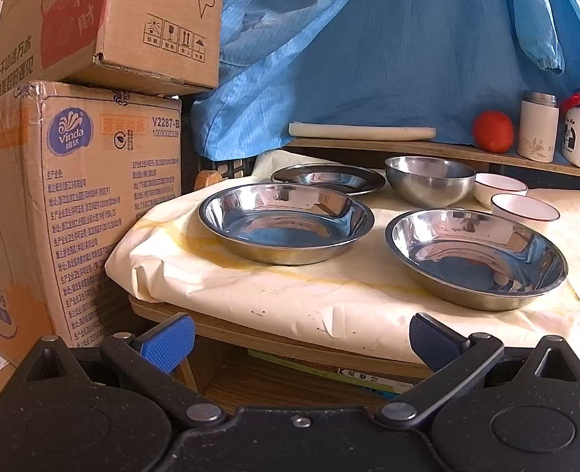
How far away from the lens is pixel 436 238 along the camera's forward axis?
0.288 meters

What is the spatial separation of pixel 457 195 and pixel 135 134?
1.183 ft

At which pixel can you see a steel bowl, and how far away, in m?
[429,180], 0.356 m

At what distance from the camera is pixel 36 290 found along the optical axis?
0.674 feet

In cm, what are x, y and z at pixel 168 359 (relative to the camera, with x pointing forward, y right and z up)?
(10.9, -4.4, -4.4)

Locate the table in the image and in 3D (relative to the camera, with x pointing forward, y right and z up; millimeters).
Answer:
(253,338), at (190, -22, -61)

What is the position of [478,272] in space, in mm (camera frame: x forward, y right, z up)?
(251, 161, -32)

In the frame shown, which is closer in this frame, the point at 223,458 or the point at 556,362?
the point at 223,458

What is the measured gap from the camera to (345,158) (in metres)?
0.516

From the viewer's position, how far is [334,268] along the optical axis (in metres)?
0.266

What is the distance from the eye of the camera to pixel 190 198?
32.6cm

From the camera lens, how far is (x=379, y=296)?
0.214 m

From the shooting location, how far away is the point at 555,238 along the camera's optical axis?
0.984ft

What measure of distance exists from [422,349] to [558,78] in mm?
559

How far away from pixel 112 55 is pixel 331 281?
0.235 m

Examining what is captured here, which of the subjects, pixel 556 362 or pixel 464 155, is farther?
pixel 464 155

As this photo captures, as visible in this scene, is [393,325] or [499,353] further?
[393,325]

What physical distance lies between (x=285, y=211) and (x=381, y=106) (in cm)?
29.8

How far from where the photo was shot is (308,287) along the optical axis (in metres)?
0.219
